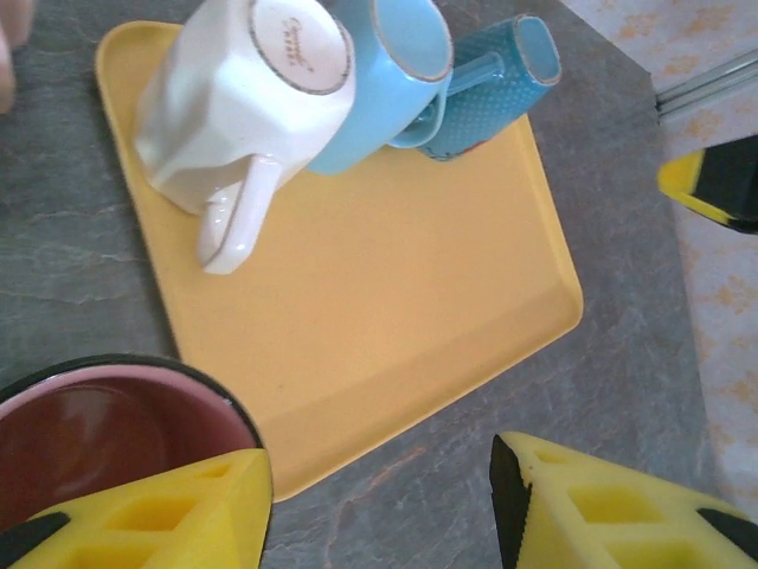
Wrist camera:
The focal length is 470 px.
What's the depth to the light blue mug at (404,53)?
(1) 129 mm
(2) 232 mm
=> (2)
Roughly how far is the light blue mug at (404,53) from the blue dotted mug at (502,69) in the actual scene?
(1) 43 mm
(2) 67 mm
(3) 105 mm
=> (3)
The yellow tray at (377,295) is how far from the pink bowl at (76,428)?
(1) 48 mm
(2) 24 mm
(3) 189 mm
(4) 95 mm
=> (3)
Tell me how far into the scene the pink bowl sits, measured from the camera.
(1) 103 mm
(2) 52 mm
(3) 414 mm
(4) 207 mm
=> (4)
